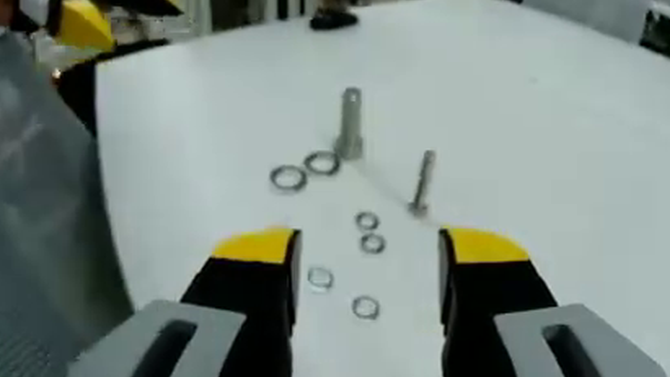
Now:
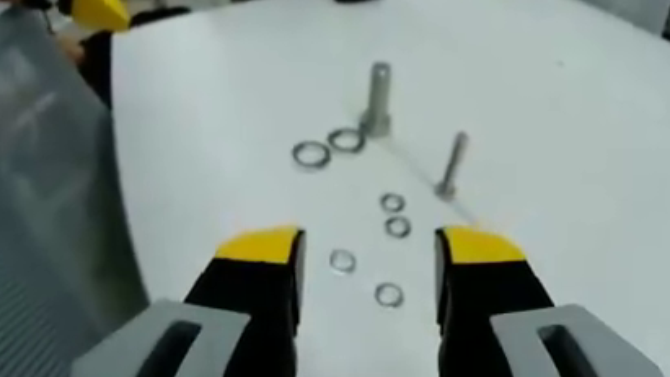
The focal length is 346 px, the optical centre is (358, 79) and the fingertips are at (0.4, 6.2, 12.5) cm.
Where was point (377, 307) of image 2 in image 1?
[355, 319]
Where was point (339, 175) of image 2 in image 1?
[315, 197]
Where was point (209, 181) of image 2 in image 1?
[191, 206]
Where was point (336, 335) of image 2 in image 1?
[318, 344]
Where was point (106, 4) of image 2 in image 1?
[93, 24]
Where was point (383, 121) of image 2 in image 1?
[356, 144]
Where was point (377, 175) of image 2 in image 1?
[351, 196]
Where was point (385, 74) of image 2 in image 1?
[356, 98]
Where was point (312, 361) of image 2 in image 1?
[301, 366]
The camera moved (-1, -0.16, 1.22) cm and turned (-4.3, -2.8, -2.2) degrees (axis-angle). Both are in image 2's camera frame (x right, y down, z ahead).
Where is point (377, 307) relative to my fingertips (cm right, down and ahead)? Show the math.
Same point in image 1: (355, 319)
Lens distortion: too large to triangulate
Depth ~ 17.4 cm
Right of the camera ~ 1.2 cm
Down from the camera ~ 13.6 cm
From the fingertips = (right, down, depth) - fingertips = (1.2, 13.6, 17.4) - (0.4, 6.2, 12.5) = (0.8, 7.4, 4.9) cm
Between the fingers? no
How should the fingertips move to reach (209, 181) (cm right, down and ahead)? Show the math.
Same point in image 1: (191, 206)
Lens distortion: too large to triangulate
Depth ~ 25.3 cm
Right of the camera ~ -12.0 cm
Down from the camera ~ 8.3 cm
From the fingertips = (right, down, depth) - fingertips = (-12.0, 8.3, 25.3) - (0.4, 6.2, 12.5) = (-12.4, 2.1, 12.8) cm
Between the fingers? no
